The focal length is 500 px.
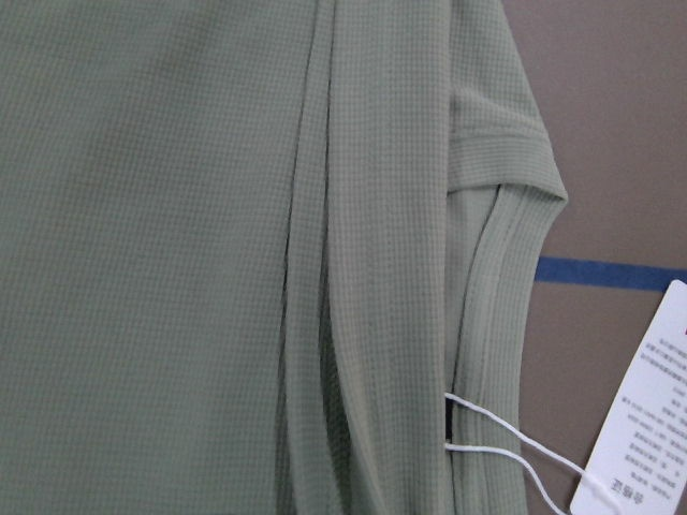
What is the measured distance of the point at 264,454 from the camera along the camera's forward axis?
165 millimetres

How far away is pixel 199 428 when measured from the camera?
6.43 inches

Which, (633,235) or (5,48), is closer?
(5,48)

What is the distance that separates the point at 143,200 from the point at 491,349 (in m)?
0.134

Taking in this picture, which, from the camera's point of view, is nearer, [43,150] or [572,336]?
[43,150]

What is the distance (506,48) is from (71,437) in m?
0.212

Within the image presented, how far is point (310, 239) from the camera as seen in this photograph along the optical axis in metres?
0.176

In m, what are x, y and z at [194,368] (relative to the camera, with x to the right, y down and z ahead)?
(-0.050, 0.038, 0.166)

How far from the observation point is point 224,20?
0.606 feet

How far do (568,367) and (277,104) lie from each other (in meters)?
0.146

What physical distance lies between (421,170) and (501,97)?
0.048 metres

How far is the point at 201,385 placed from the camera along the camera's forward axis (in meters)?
0.165

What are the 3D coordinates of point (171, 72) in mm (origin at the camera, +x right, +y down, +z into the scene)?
(-62, -66, 178)

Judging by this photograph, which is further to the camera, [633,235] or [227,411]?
[633,235]

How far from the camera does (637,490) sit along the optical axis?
0.605 ft

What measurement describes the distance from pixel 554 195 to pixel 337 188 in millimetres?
86

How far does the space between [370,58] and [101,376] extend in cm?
14.8

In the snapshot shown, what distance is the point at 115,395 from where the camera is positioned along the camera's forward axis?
16.2 centimetres

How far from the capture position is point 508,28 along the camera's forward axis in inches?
7.89

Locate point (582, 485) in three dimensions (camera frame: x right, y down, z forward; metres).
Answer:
(0.087, 0.084, 0.181)

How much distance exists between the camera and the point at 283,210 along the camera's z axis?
176 millimetres
